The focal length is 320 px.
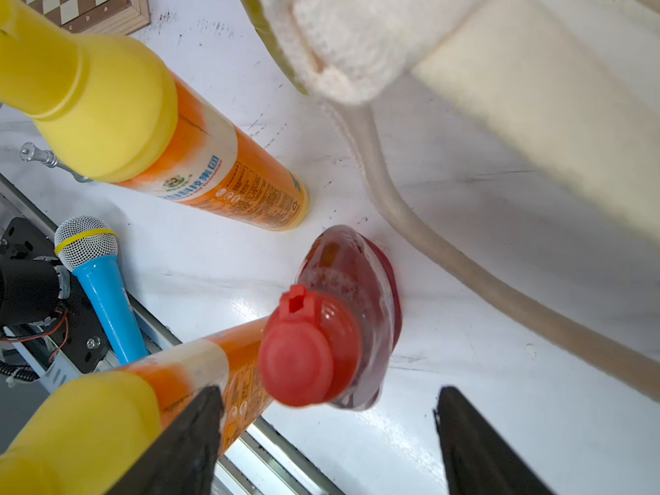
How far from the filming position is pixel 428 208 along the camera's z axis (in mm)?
276

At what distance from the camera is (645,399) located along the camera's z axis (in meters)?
0.236

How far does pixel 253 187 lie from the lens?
0.633ft

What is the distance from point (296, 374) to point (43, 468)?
76mm

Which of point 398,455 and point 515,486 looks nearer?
point 515,486

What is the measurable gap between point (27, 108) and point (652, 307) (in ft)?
1.196

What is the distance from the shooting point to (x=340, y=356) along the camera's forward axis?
3.45 inches

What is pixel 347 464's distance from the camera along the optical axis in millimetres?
282

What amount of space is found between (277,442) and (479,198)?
0.265 m

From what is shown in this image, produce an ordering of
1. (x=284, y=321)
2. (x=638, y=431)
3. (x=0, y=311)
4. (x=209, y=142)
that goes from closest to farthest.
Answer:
1. (x=284, y=321)
2. (x=209, y=142)
3. (x=638, y=431)
4. (x=0, y=311)

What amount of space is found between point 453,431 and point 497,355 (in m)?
0.201

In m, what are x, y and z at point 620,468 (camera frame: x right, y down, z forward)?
(0.204, 0.144, 0.237)

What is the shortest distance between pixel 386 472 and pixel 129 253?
320 mm

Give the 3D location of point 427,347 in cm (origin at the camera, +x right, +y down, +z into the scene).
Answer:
(8.0, 7.6, 27.2)

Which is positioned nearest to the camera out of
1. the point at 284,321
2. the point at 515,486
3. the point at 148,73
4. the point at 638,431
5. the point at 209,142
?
the point at 515,486

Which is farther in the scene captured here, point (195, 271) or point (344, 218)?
point (195, 271)

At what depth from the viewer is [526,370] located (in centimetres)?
25.4

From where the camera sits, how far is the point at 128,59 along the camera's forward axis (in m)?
0.110

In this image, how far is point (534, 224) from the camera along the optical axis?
0.841 feet

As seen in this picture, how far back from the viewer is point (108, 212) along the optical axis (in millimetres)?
359

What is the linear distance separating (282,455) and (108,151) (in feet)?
0.909

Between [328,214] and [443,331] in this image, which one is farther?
[328,214]

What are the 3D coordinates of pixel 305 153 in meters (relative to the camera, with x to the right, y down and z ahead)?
(-0.024, -0.086, 0.306)
